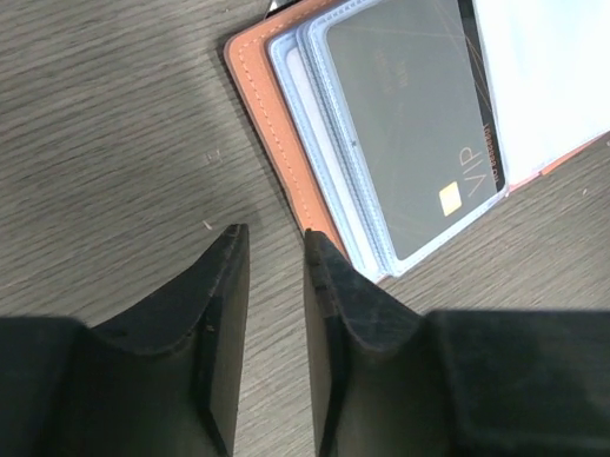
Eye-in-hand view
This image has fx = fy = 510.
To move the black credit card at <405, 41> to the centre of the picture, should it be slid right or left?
left

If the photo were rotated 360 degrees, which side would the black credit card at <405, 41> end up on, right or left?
right

